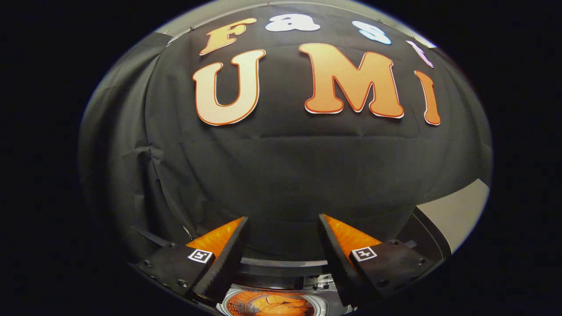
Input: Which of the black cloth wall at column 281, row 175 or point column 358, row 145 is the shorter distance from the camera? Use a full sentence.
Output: Of the black cloth wall at column 281, row 175 and point column 358, row 145, the camera is closer to point column 358, row 145.
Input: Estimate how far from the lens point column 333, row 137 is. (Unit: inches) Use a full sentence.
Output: Point column 333, row 137 sits 15.9 inches from the camera.
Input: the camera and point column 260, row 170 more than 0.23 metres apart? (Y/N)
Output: Y
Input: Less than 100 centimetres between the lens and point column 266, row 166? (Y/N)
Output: Y
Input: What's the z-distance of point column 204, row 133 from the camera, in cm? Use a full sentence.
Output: Point column 204, row 133 lies at roughly 47.7 centimetres from the camera.
